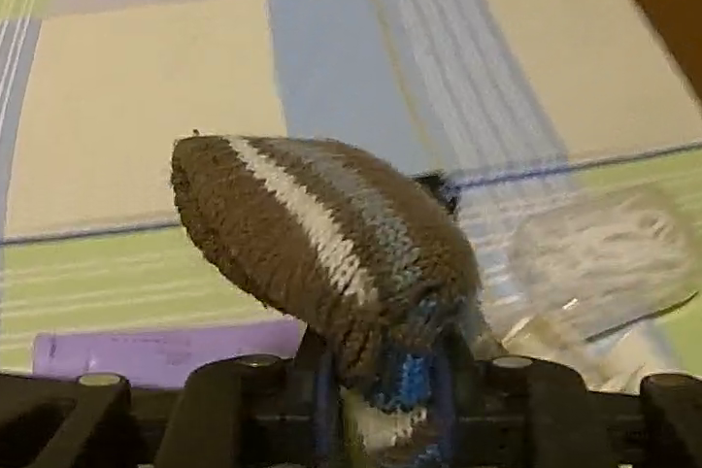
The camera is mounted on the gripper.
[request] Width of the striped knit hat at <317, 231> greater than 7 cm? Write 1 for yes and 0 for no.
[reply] 0
